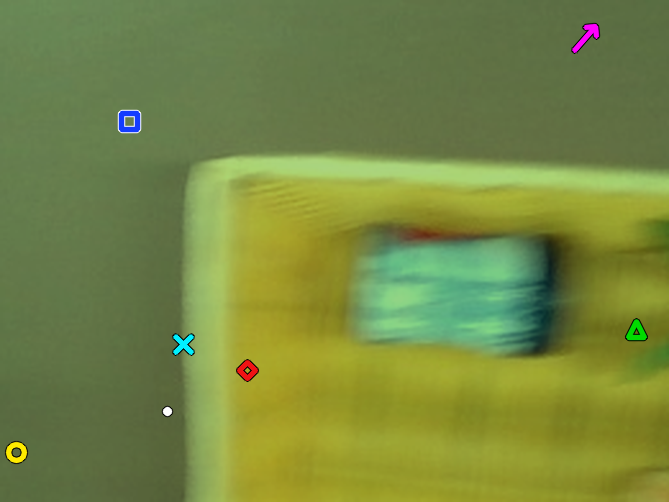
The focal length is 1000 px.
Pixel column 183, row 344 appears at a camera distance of 44.7 cm.
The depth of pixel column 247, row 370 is 38.6 cm.
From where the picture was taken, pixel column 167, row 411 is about 45.2 cm away.
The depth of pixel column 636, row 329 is 41.1 cm.
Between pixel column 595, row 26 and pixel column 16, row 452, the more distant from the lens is pixel column 16, row 452.
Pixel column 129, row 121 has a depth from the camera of 43.4 cm.
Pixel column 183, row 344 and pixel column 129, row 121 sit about 9.9 cm from each other.
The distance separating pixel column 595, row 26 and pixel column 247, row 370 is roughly 19.5 cm.
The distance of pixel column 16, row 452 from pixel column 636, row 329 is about 28.8 cm.
